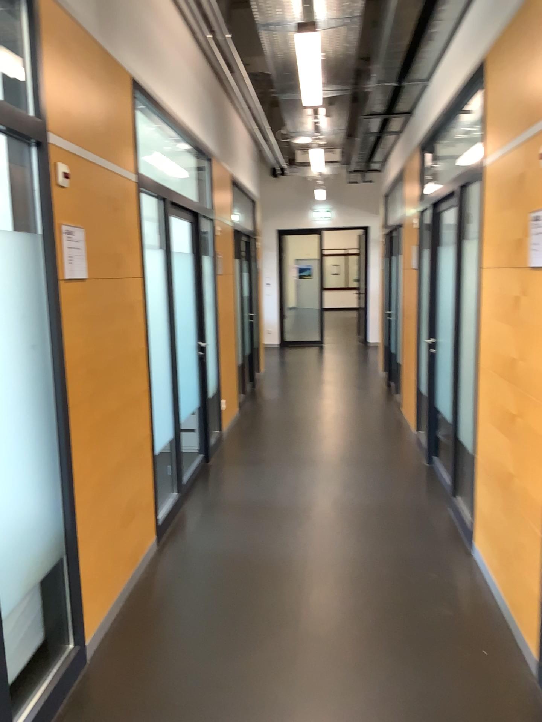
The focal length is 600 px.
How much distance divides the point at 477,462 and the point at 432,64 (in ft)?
9.18

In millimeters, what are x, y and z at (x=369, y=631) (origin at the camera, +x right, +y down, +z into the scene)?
(435, 1215, 2615)

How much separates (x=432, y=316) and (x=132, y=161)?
2733mm

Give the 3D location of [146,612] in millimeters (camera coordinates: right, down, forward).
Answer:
(-578, 1217, 2820)

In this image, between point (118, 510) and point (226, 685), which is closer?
point (226, 685)

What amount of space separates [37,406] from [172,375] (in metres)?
1.87

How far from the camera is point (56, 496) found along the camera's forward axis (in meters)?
2.29

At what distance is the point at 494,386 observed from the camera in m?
2.85

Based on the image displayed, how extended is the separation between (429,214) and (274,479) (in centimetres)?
249

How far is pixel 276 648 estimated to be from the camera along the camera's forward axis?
8.27 feet

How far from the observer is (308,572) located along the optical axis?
3.14m

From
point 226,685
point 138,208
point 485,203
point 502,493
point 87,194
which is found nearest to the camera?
point 226,685

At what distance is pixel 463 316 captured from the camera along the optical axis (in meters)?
3.67

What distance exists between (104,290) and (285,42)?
280 cm

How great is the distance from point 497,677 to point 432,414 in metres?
2.74

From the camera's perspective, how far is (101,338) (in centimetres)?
268

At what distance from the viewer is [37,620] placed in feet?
7.12

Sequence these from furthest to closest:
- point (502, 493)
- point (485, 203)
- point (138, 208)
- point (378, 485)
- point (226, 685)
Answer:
point (378, 485) → point (138, 208) → point (485, 203) → point (502, 493) → point (226, 685)

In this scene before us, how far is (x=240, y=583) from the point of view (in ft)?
9.99

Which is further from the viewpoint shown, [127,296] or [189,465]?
[189,465]

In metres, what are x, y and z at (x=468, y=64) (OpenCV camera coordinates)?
(1.19, -1.73, 3.61)

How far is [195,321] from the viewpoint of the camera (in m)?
4.64

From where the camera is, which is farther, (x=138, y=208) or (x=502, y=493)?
(x=138, y=208)
